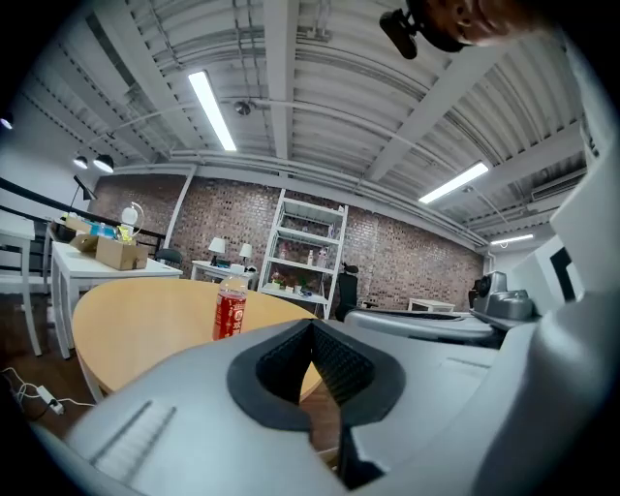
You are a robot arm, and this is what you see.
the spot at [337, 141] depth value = 203 centimetres
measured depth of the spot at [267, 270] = 239 centimetres
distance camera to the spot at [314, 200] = 275 centimetres
